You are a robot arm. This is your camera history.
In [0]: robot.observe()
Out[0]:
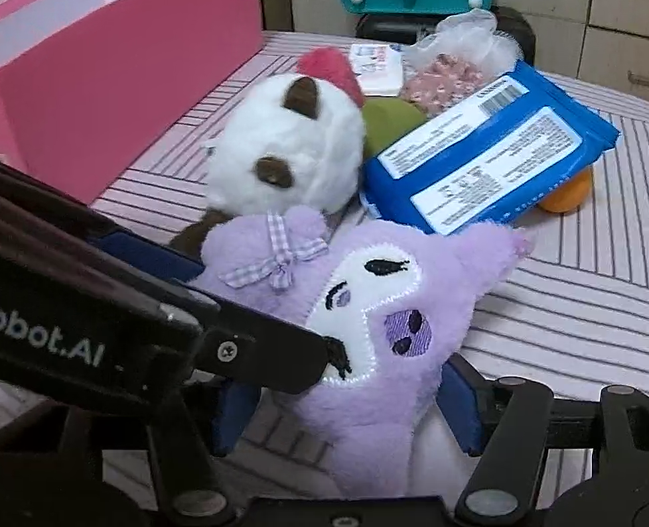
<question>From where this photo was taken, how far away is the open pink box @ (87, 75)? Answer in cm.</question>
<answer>~25.8 centimetres.</answer>
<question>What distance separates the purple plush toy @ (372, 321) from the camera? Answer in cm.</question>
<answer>~13.6 centimetres.</answer>
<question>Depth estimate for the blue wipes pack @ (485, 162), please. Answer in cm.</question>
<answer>~23.9 centimetres.</answer>
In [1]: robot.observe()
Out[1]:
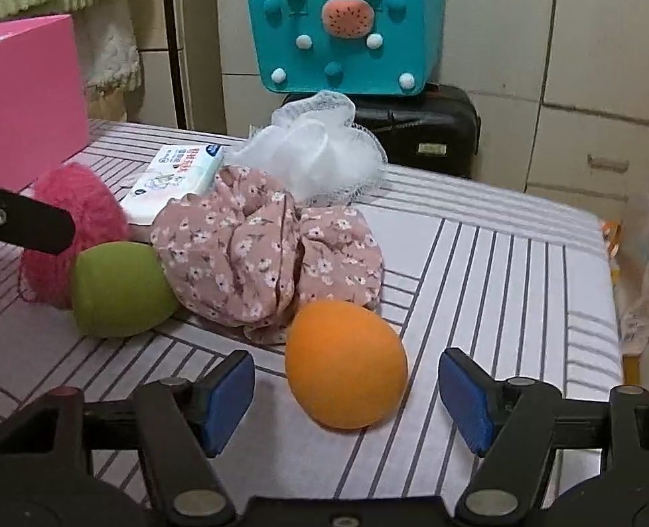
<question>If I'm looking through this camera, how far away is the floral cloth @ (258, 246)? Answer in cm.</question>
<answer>~18.1 centimetres.</answer>
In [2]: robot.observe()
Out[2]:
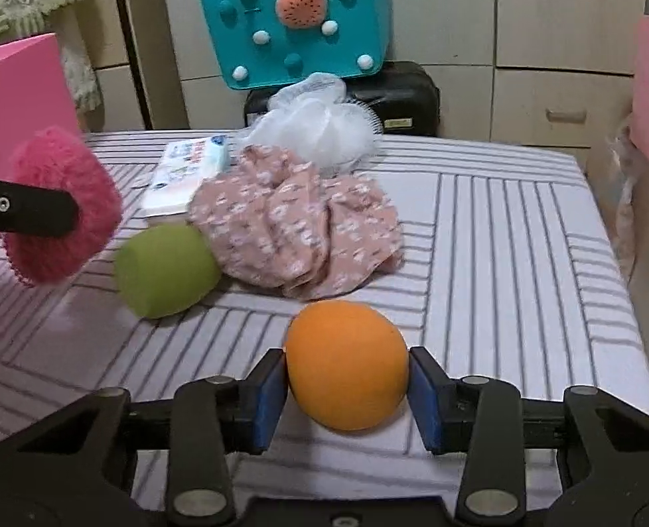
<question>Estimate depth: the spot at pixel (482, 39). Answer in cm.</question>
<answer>~91.9 centimetres.</answer>
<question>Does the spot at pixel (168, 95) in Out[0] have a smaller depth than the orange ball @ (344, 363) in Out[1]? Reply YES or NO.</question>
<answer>NO.</answer>
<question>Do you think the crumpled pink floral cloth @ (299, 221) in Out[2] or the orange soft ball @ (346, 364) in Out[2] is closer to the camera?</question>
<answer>The orange soft ball.</answer>
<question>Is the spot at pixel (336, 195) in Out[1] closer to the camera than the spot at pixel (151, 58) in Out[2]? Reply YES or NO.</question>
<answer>YES.</answer>
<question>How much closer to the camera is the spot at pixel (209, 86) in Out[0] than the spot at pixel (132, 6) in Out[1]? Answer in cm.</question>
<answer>73.3 centimetres.</answer>
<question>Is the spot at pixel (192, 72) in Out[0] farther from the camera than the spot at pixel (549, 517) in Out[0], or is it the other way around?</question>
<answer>The spot at pixel (192, 72) in Out[0].</answer>
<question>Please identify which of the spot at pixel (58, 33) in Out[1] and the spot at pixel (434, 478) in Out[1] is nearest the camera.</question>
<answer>The spot at pixel (434, 478) in Out[1].</answer>
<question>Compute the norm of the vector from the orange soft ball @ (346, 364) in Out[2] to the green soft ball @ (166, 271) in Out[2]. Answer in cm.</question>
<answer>~9.9 centimetres.</answer>
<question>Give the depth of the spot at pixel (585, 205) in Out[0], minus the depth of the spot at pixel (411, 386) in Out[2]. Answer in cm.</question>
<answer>12.5 centimetres.</answer>
